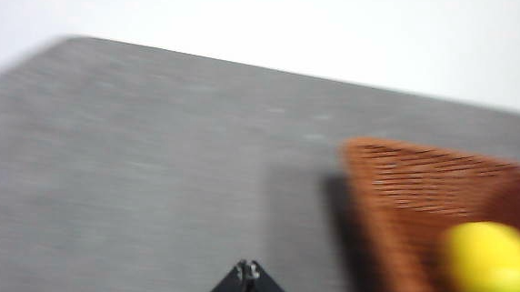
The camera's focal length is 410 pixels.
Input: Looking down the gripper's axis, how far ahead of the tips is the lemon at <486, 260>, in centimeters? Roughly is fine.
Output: It's 12 cm.
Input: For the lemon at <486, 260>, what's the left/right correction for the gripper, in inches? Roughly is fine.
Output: 6 in right, roughly.
